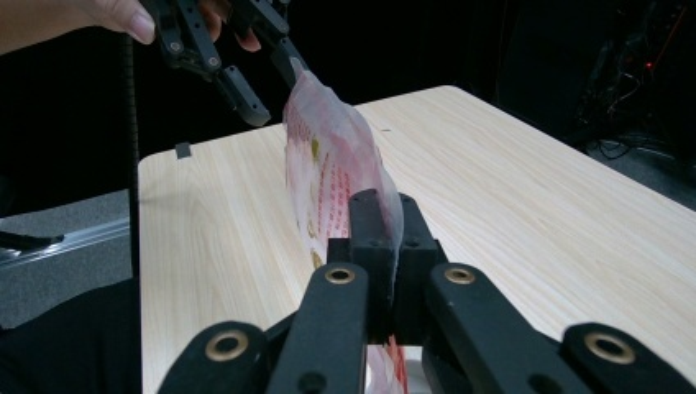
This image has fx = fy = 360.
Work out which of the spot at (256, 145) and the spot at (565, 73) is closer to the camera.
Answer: the spot at (256, 145)
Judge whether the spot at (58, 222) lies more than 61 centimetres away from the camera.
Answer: yep
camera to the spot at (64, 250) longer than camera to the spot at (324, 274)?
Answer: yep
